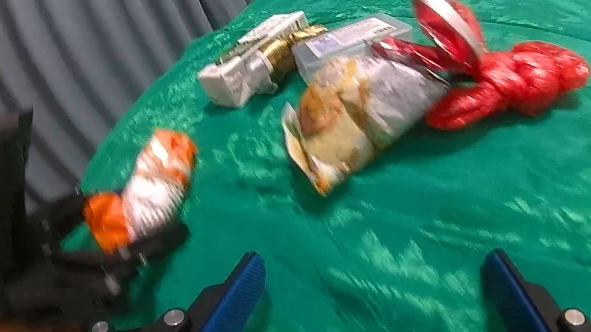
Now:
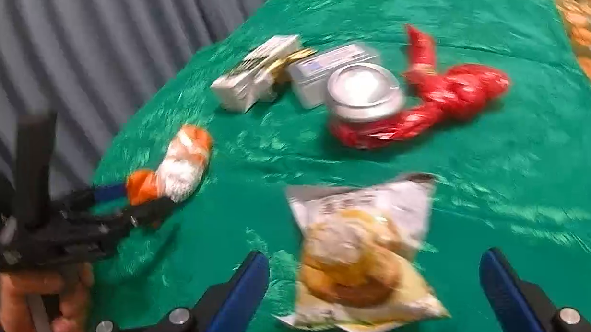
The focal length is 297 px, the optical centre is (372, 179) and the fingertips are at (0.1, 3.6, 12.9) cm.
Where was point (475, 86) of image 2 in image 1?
[547, 70]
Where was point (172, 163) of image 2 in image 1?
[141, 182]
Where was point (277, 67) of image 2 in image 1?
[278, 48]
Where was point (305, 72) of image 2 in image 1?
[314, 52]
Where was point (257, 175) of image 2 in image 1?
[253, 198]
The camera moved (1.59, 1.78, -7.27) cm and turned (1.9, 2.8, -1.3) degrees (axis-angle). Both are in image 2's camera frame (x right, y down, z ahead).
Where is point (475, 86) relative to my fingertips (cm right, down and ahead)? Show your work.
In image 1: (547, 70)
Lens distortion: too large to triangulate
Depth ~ 23.1 cm
Right of the camera ~ 8.7 cm
Down from the camera ~ -7.8 cm
From the fingertips = (right, down, depth) - fingertips = (8.7, -7.8, 23.1) - (0.1, 3.6, 12.9) = (8.6, -11.4, 10.2) cm
If I closed now, would that point be between the fingertips? no
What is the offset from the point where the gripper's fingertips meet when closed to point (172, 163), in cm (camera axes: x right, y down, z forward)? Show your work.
In image 1: (141, 182)
Lens distortion: too large to triangulate
Depth ~ 22.0 cm
Right of the camera ~ -17.7 cm
Down from the camera ~ -1.4 cm
From the fingertips = (right, down, depth) - fingertips = (-17.7, -1.4, 22.0) - (0.1, 3.6, 12.9) = (-17.8, -5.0, 9.1) cm
If I closed now, would that point be between the fingertips? no
